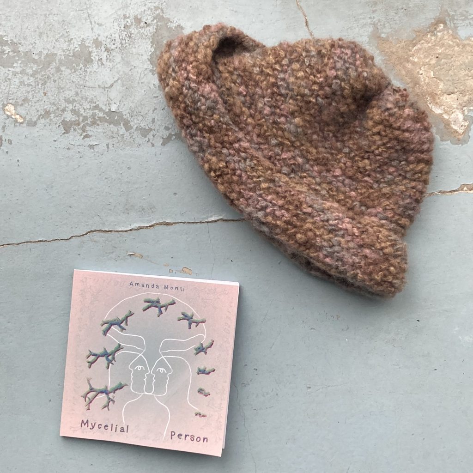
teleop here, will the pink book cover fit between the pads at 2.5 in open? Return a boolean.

false

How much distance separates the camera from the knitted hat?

18.4 in

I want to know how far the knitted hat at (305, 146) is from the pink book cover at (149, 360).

8.8 in

